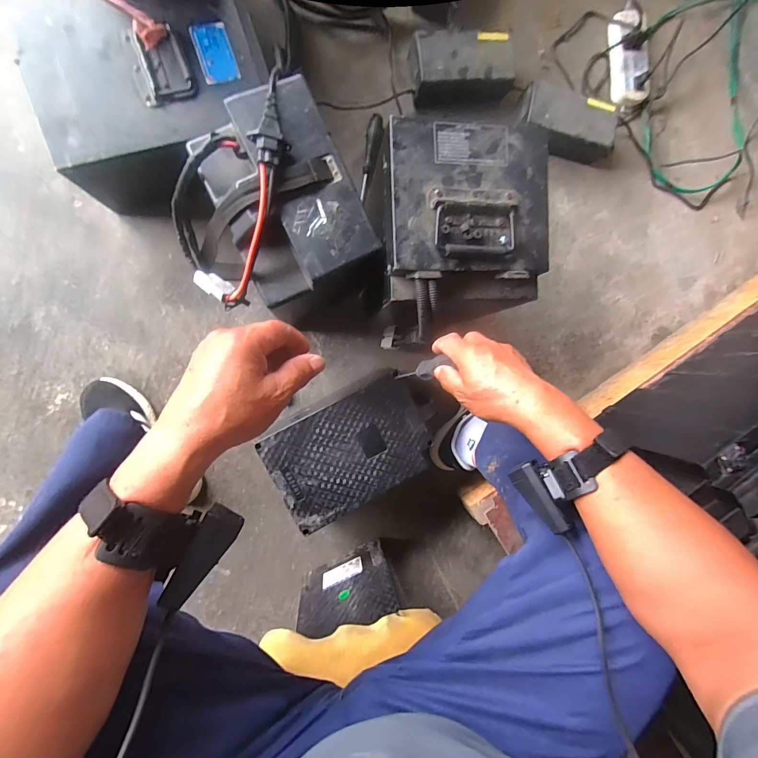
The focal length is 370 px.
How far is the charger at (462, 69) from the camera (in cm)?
72.3
